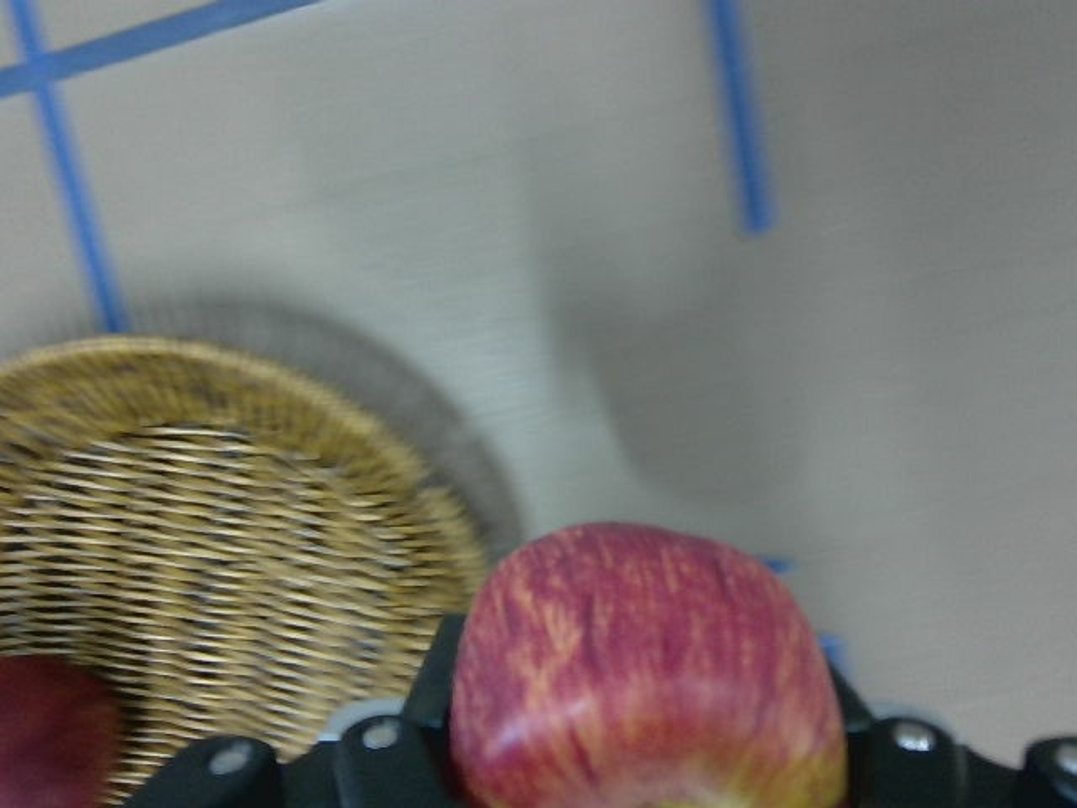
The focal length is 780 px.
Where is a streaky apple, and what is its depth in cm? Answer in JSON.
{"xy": [641, 669], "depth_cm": 11.2}
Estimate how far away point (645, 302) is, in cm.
28.0
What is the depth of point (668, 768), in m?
0.106
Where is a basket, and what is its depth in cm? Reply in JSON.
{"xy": [226, 539], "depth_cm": 29.1}
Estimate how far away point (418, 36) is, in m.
0.270
